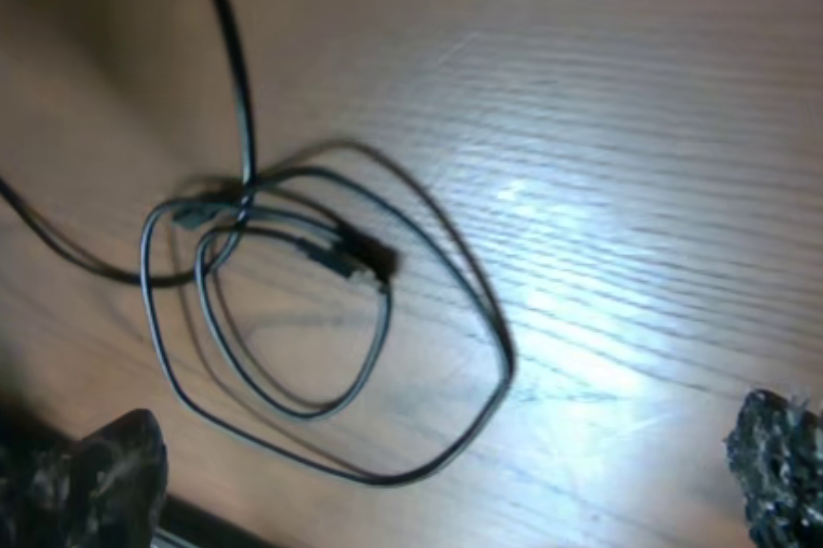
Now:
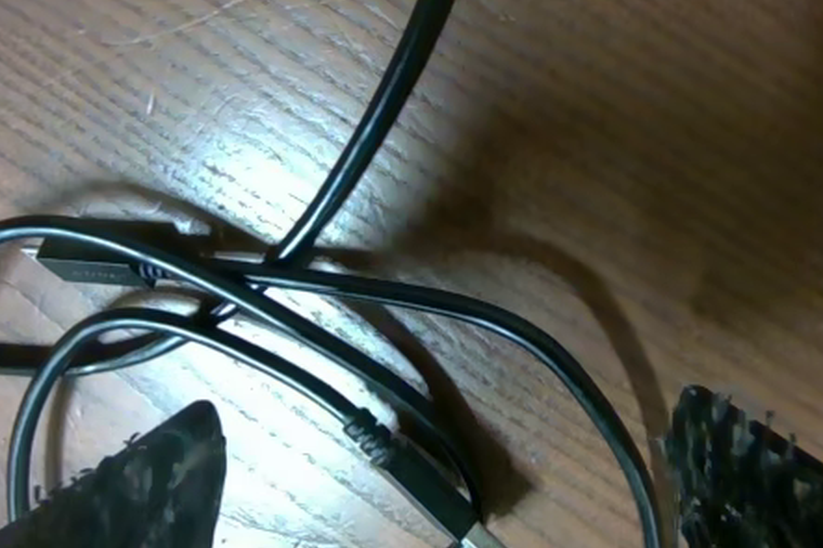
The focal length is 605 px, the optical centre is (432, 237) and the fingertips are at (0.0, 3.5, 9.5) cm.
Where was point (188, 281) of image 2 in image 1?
[216, 209]
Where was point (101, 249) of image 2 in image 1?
[188, 207]
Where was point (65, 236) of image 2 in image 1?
[175, 207]
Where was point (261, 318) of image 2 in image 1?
[253, 215]
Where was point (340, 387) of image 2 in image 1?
[296, 233]
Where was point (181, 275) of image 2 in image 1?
[213, 208]
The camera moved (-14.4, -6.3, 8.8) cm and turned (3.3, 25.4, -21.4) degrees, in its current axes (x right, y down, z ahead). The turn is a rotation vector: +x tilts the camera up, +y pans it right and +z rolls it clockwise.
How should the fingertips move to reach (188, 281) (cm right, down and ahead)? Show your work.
In image 1: (216, 209)
Lens distortion: small
With the camera's turn undone = (216, 209) rotated by (-3.3, -25.4, 21.4) degrees = (-132, 79)
Parallax in x = -132 - 188 = -320 px
Pixels from centre = -132 - 432 = -564 px
Depth = (focal length * move right - pixels from centre * move ahead) / parallax = (605 * (-14.4) - (-564) * 8.8) / (-320) = (-8712 - (-4963.2)) / (-320) = -3748.8 / (-320) = 11.7 cm
Right of the camera = (x - centre x) * depth / focal length = (188 - 432) * 11.7 / 605 = -4.7 cm
Down from the camera = (y - centre y) * depth / focal length = (281 - 237) * 11.7 / 605 = 0.9 cm
From the fingertips = (right, down, depth) - fingertips = (-4.7, 0.9, 11.7) - (0.0, 3.5, 9.5) = (-4.7, -2.6, 2.2) cm
Between the fingers? no
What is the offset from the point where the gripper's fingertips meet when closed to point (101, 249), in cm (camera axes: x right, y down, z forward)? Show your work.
In image 1: (188, 207)
Lens distortion: small
With the camera's turn undone = (188, 207) rotated by (-3.3, -25.4, 21.4) degrees = (-177, 59)
Parallax in x = -177 - 101 = -278 px
Pixels from centre = -177 - 432 = -609 px
Depth = (focal length * move right - pixels from centre * move ahead) / parallax = (605 * (-14.4) - (-609) * 8.8) / (-278) = (-8712 - (-5359.2)) / (-278) = -3352.8 / (-278) = 12.1 cm
Right of the camera = (x - centre x) * depth / focal length = (101 - 432) * 12.1 / 605 = -6.6 cm
Down from the camera = (y - centre y) * depth / focal length = (249 - 237) * 12.1 / 605 = 0.2 cm
From the fingertips = (right, down, depth) - fingertips = (-6.6, 0.2, 12.1) - (0.0, 3.5, 9.5) = (-6.6, -3.3, 2.6) cm
Between the fingers? no
